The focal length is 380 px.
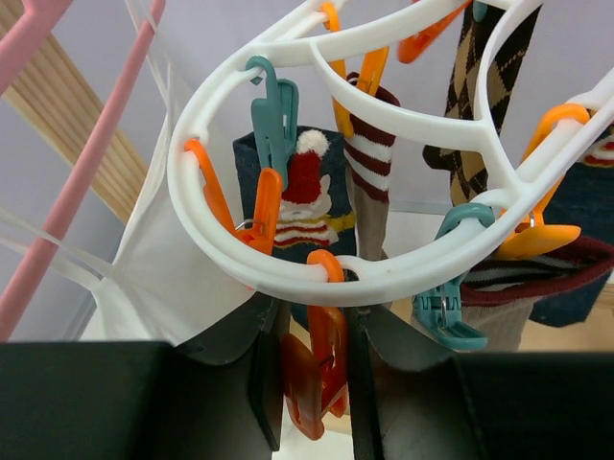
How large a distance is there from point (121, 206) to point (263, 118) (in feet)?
0.65

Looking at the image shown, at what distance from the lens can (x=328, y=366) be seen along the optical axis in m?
0.12

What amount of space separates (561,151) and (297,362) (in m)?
0.10

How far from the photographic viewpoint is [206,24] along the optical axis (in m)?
0.49

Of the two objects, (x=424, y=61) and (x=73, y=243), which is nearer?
(x=424, y=61)

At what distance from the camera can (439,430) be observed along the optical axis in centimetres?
3.7

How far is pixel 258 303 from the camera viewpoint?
0.11 metres

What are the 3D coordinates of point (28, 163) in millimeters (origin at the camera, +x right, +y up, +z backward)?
(-447, 106, -584)

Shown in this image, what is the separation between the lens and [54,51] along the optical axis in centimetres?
23.2

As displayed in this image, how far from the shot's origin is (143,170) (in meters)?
0.32

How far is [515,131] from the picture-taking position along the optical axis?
0.52m

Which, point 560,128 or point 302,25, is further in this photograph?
point 302,25

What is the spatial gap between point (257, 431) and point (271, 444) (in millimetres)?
19

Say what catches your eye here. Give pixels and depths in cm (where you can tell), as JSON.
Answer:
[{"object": "orange clothespin", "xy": [321, 369], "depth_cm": 11.7}, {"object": "diamond-patterned sock", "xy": [465, 84]}, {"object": "striped cuff", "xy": [369, 182]}]

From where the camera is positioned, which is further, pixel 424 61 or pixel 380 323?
pixel 424 61

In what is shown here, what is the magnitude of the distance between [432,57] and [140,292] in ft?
1.41

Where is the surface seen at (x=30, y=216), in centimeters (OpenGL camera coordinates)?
(-45.1, 2.3, -59.3)

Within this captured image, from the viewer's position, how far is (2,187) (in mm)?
550
